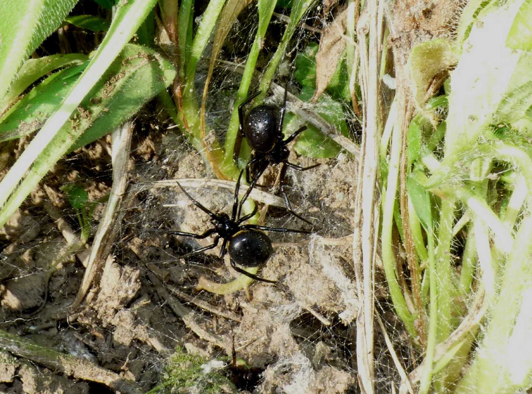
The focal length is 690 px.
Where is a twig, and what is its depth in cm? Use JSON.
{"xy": [186, 314], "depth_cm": 11.8}
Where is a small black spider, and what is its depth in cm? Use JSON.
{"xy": [236, 236], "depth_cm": 11.8}
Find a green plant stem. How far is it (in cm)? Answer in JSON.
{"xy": [388, 235], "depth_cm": 10.6}
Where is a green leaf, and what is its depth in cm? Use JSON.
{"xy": [124, 90], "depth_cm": 10.4}
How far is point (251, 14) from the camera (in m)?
0.11
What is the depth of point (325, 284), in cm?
11.5
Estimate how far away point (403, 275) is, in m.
0.11
